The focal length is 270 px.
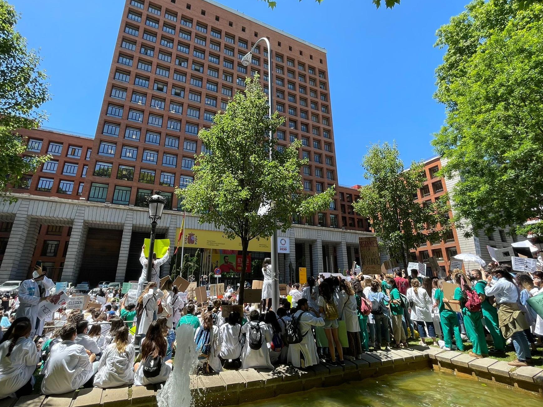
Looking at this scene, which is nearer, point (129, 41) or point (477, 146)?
point (477, 146)

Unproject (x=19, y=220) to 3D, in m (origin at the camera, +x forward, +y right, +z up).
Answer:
(28.49, -27.04, -1.78)

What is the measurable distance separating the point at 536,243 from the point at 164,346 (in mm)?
26468

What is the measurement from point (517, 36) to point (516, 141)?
482 cm

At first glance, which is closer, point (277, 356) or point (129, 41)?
point (277, 356)

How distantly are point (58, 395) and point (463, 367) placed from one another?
8.72 meters

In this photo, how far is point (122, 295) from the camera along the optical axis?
69.2ft

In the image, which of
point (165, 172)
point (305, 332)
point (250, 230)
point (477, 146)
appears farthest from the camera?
point (165, 172)

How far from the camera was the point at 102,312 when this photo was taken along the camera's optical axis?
27.7ft

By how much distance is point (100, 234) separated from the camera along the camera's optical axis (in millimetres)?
38630

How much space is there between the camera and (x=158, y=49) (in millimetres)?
39001

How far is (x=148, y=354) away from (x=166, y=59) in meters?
44.6

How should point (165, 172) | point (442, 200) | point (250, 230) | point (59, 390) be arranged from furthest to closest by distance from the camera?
1. point (165, 172)
2. point (442, 200)
3. point (250, 230)
4. point (59, 390)

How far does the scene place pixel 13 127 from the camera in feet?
36.5

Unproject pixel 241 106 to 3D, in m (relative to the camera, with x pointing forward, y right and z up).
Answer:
(10.93, -1.24, 3.99)

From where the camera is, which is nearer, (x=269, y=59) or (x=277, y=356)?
(x=277, y=356)

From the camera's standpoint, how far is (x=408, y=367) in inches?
286

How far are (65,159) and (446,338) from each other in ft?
175

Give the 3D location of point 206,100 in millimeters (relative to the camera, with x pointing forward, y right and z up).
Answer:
(41497, -10163, 16227)

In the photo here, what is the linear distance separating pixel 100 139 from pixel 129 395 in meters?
35.9

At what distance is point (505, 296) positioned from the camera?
21.9ft

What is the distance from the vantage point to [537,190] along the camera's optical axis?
12599 millimetres

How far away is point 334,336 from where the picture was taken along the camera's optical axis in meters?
7.23
